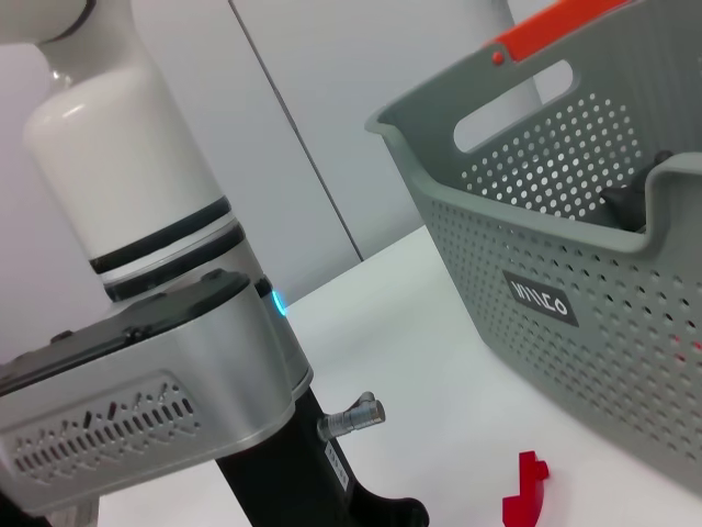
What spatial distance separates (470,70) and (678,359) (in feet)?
0.921

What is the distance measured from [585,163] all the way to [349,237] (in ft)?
1.046

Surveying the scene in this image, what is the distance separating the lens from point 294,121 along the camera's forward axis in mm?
723

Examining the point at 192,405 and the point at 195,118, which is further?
the point at 195,118

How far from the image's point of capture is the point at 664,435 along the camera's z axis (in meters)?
0.313

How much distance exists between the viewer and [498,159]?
1.665ft

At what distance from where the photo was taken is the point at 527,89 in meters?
0.790

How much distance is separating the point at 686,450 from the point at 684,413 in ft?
0.097

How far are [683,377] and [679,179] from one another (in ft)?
0.344

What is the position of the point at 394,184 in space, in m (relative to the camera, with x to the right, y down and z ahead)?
(0.043, -0.097, 0.778)

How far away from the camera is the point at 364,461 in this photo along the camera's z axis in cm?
46.2

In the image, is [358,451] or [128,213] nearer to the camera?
[128,213]

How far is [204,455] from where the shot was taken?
0.211 m

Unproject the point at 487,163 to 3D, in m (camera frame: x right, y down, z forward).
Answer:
(0.098, -0.079, 0.505)

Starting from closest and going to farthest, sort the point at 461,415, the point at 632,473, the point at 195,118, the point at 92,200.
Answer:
the point at 92,200
the point at 632,473
the point at 461,415
the point at 195,118

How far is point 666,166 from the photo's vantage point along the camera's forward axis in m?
0.201

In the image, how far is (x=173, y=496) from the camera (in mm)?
533

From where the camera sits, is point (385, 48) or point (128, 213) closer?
point (128, 213)

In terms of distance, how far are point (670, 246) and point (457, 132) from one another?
0.576 m

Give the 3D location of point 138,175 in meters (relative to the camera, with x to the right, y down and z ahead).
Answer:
(-0.082, -0.035, 0.249)

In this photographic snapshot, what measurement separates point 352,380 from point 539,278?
0.855 ft

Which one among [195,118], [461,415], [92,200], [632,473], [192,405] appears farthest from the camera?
[195,118]

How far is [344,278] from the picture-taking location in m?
0.745
